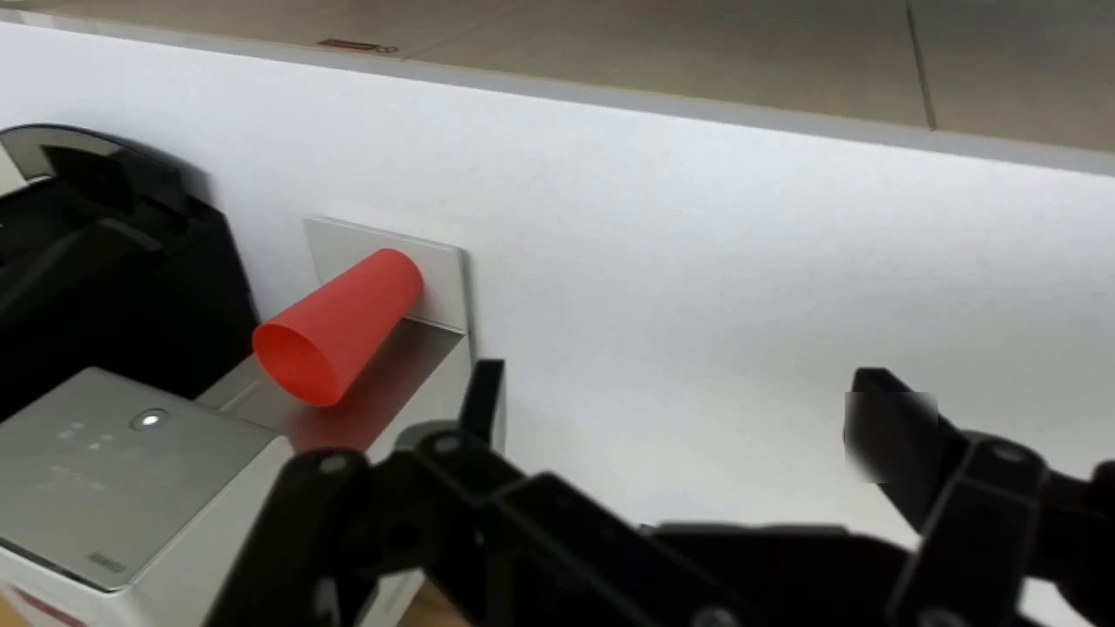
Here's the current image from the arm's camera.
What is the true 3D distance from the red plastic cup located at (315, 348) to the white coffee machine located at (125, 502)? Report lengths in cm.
18.7cm
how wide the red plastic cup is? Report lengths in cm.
7.7cm
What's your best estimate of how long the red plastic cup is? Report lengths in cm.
16.0cm
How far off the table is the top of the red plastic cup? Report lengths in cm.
17.2cm
